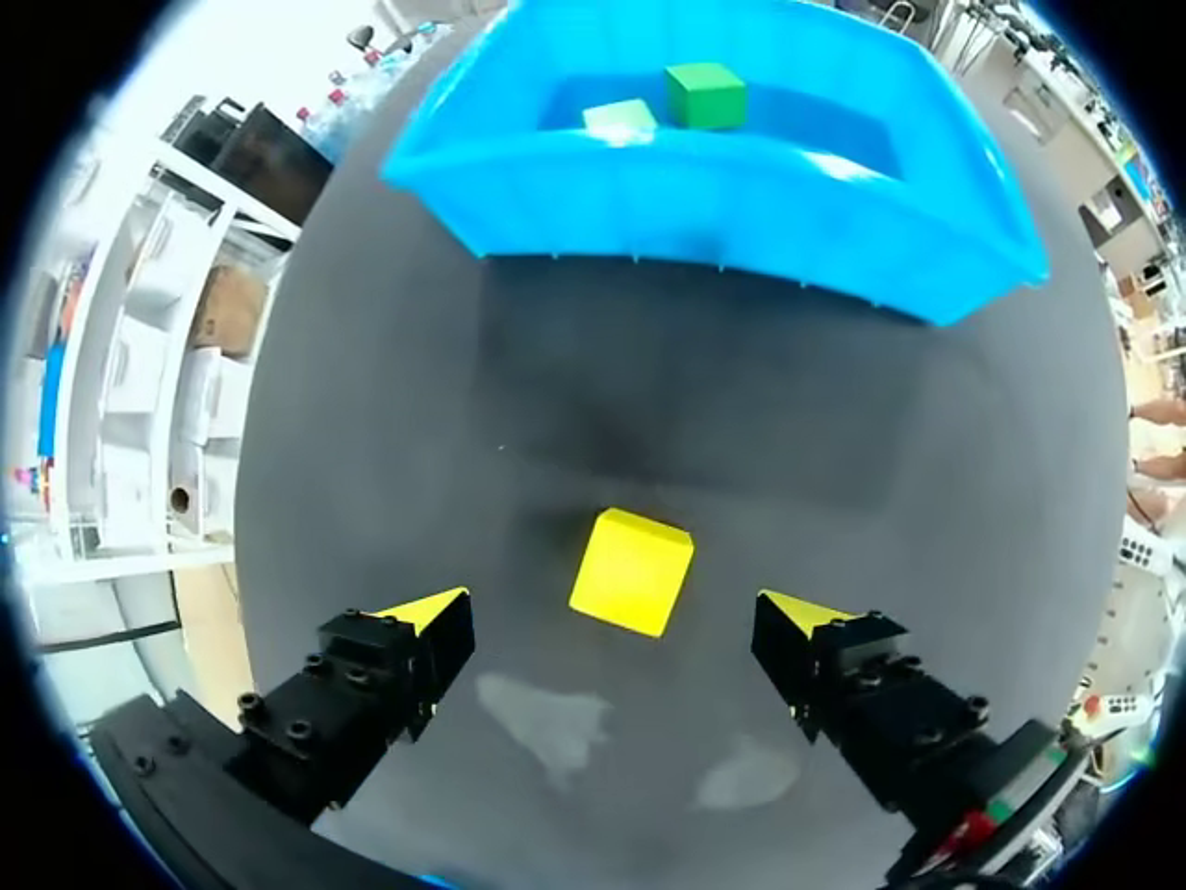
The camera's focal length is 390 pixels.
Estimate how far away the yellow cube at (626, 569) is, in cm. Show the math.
Real span ≈ 3.1 cm
Edge pixels: (582, 555), (681, 588)
Span in pixels = sqrt((681 - 582)^2 + (588 - 555)^2) = 104 px
Distance = focal length * real span / span in pixels = 390 * 3.1 / 104 = 11.6 cm
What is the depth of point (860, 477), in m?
0.131
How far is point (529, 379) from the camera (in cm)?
15.3
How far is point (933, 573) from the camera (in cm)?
12.2
